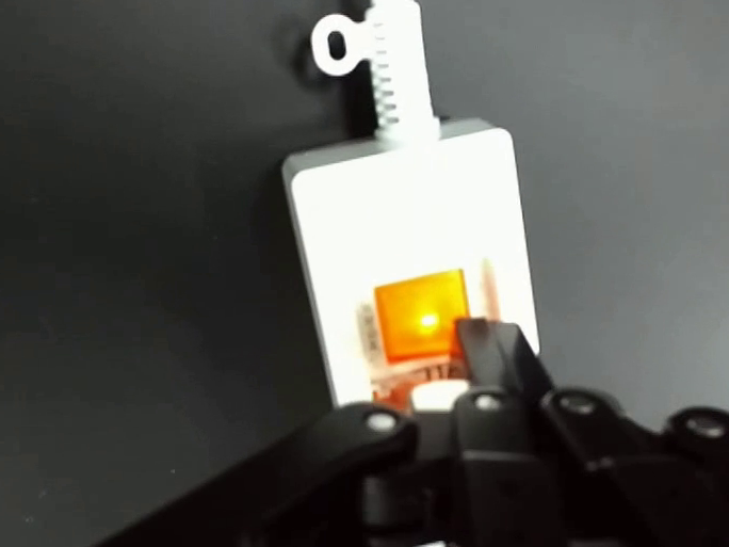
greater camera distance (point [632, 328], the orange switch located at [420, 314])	Point [632, 328]
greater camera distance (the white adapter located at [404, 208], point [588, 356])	Point [588, 356]
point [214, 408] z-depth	21.2 centimetres
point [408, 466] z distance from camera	12.0 centimetres
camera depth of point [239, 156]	19.5 centimetres
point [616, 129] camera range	21.0 centimetres
